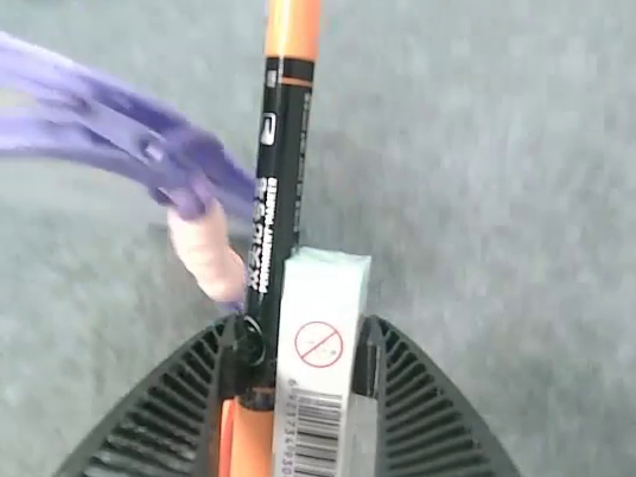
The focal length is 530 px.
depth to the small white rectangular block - 12.2 cm
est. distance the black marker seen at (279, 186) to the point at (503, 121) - 26.3 cm
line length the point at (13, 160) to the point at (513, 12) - 38.3 cm
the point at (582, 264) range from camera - 29.0 cm
